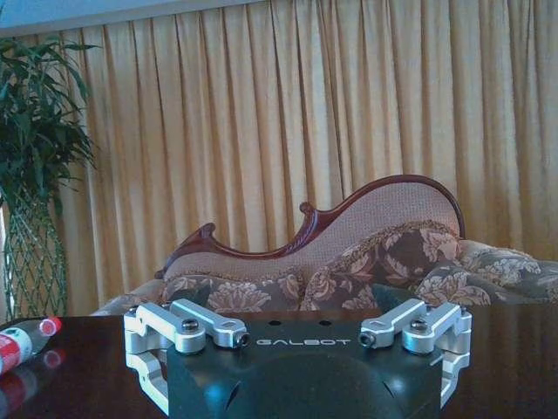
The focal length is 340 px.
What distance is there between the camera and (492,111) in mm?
2253

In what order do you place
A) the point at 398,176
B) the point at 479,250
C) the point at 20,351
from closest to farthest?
1. the point at 20,351
2. the point at 479,250
3. the point at 398,176

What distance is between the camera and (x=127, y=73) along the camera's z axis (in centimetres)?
250.9

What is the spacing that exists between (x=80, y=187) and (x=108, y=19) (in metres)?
1.239

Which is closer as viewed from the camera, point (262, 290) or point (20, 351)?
point (20, 351)

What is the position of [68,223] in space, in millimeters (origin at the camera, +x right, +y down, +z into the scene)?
(-1602, 94, 2619)

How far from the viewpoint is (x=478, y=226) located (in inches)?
90.73

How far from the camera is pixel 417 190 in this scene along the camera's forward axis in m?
1.779

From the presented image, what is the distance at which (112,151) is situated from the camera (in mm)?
2563

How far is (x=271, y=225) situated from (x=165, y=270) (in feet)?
2.672

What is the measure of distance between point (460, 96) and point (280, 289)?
5.835ft

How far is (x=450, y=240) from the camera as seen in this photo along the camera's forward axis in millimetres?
1526

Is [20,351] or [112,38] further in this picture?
[112,38]

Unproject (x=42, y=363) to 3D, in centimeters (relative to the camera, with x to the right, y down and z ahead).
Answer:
(-39.2, 25.7, 56.7)

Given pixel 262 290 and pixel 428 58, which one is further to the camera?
pixel 428 58

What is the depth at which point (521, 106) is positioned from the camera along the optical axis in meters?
2.236

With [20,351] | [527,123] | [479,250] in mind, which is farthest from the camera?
[527,123]

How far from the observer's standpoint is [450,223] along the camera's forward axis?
1.730 metres

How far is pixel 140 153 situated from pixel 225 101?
0.744 metres

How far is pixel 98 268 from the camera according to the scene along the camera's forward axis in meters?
2.585

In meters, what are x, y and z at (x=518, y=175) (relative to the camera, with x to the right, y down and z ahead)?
(1.586, -0.234, 2.202)

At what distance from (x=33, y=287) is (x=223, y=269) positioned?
1.099m

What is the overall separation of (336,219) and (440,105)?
1164 mm
